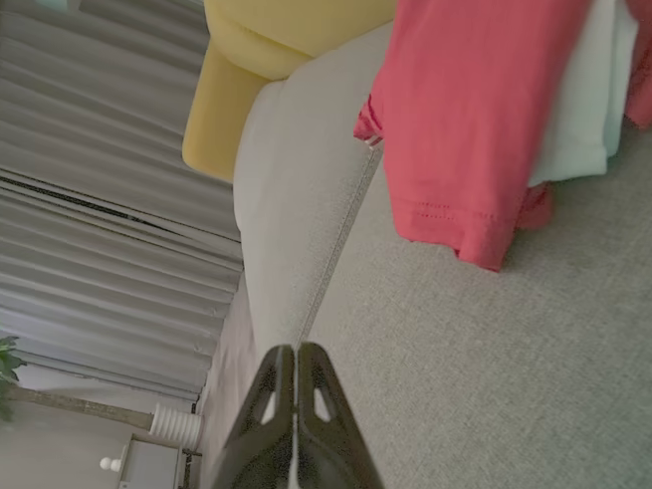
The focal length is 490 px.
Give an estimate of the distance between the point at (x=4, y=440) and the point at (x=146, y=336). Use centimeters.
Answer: 128 cm
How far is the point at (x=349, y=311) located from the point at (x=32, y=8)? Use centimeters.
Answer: 379 cm
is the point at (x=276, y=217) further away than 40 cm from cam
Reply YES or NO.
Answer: YES
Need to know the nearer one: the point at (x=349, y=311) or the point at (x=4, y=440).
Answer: The point at (x=349, y=311)
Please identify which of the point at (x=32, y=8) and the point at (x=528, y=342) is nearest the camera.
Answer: The point at (x=528, y=342)
